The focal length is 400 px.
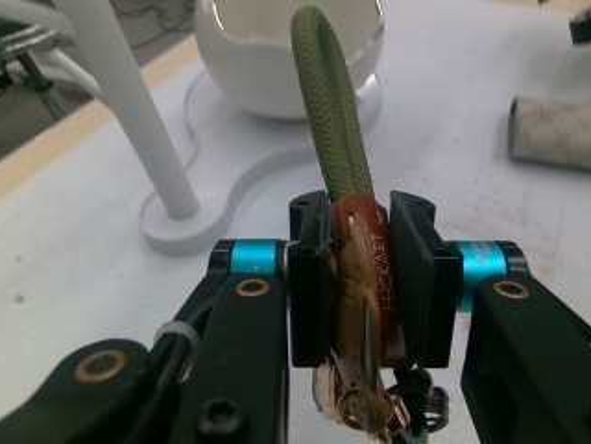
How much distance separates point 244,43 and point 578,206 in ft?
0.780

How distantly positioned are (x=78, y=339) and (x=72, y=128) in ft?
0.767

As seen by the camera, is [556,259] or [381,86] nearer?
[556,259]

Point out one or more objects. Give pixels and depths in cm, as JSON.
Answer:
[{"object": "brown carabiner", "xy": [366, 278], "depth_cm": 8.6}]

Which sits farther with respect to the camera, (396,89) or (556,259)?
(396,89)

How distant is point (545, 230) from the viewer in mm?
240

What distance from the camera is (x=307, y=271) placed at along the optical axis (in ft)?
0.255

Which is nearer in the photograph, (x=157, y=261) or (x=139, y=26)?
(x=157, y=261)

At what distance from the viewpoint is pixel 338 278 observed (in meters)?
0.088

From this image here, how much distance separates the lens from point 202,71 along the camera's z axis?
393 mm

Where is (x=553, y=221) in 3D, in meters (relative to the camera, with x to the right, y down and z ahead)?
(0.164, -0.001, 0.243)

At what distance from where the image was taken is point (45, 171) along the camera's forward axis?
0.327m

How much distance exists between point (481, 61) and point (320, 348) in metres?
0.389

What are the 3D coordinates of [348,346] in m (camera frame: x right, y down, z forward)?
(0.011, 0.026, 0.084)

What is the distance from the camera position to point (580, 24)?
0.283 m

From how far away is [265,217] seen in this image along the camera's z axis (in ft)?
0.890

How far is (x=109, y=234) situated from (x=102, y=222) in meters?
0.014

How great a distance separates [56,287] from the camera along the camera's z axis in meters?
0.252
